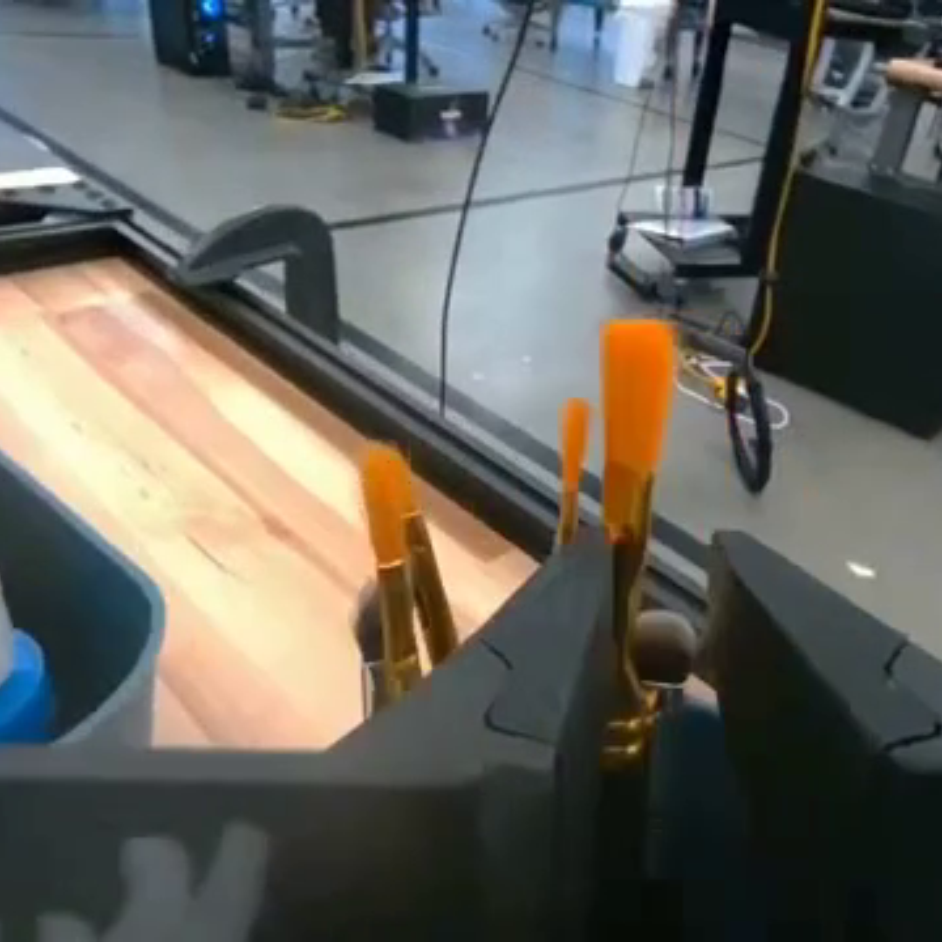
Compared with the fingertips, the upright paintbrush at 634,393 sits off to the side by 0.6 cm left.
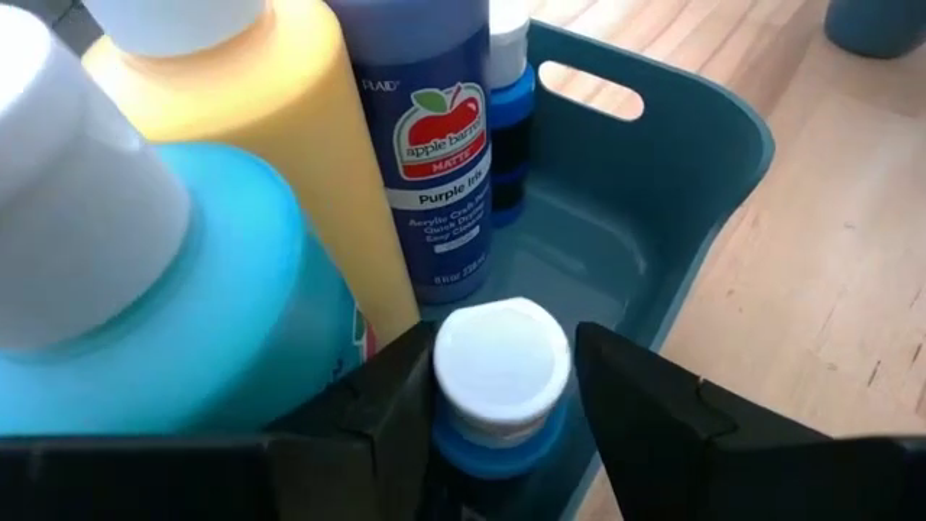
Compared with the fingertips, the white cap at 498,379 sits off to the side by 0.4 cm left.
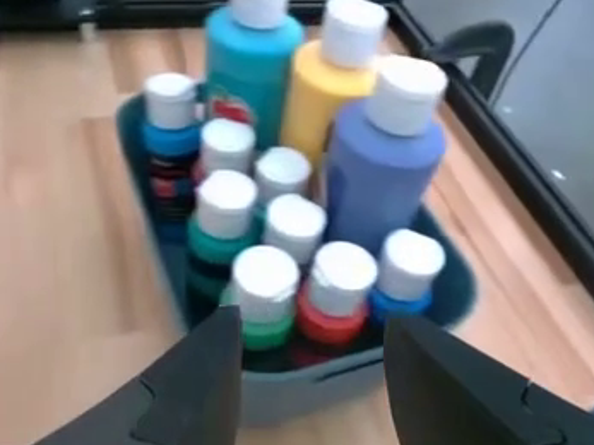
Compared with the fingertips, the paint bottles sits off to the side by 0.1 cm left.
